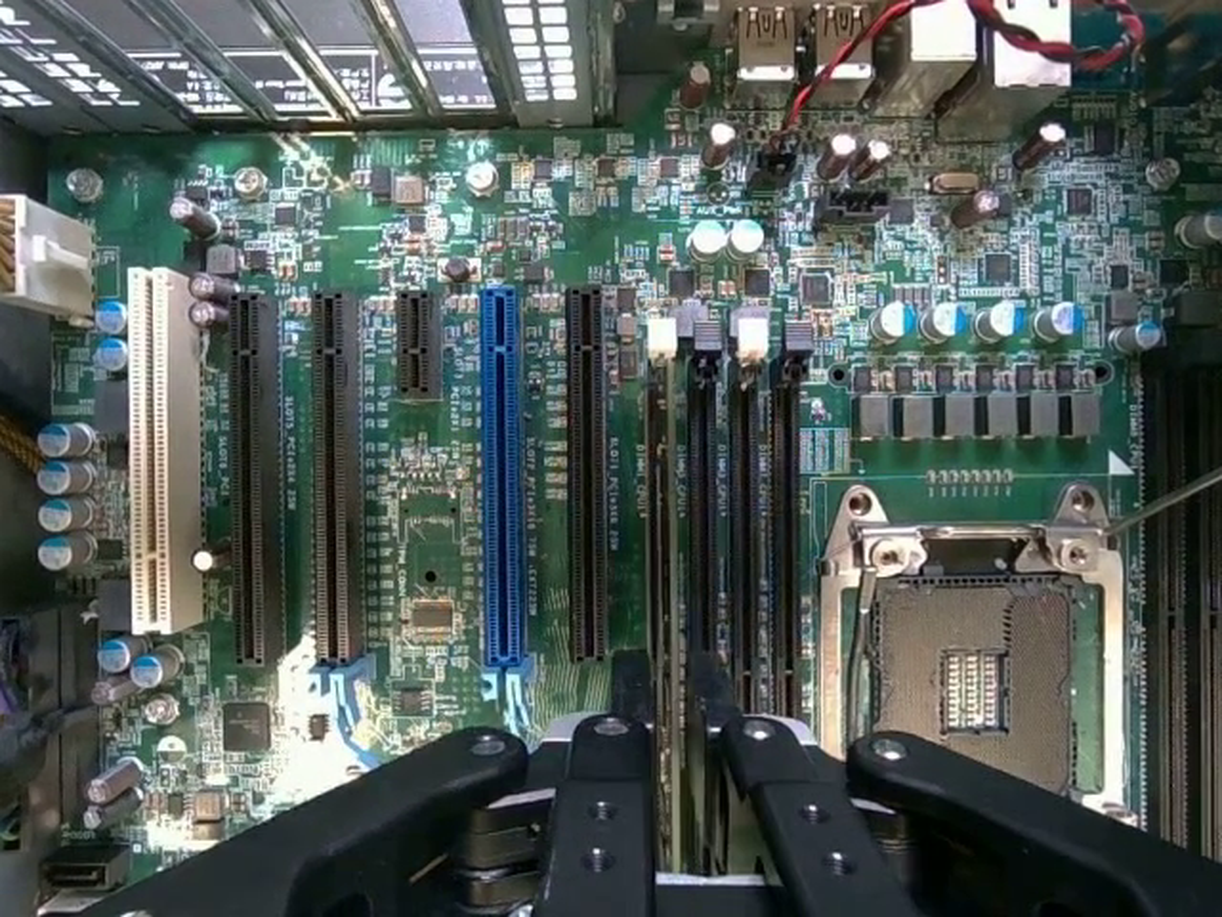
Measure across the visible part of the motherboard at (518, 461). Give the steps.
True size ≈ 26.9 cm
Edge pixels: (58, 487), (1142, 428)
Apparent size = √((1142 − 58)² + (487 − 428)²) = 1086 px
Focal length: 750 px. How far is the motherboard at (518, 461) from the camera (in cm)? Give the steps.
Depth = focal length × true size / apparent size = 750 × 26.9 / 1086 = 18.6 cm
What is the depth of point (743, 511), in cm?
18.6
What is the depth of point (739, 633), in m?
0.19
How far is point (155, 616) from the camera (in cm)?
17.6
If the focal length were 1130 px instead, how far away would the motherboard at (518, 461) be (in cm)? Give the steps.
Depth = focal length × true size / apparent size = 1130 × 26.9 / 1086 = 28.0 cm
